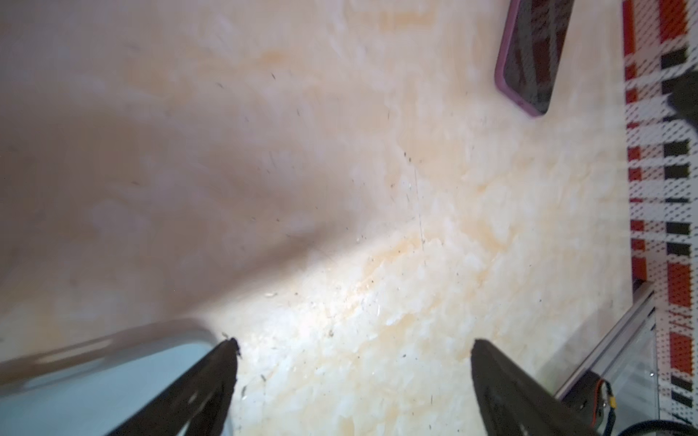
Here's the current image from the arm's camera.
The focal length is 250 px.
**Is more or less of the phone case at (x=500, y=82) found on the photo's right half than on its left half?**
More.

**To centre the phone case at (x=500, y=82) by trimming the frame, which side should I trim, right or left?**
Left.

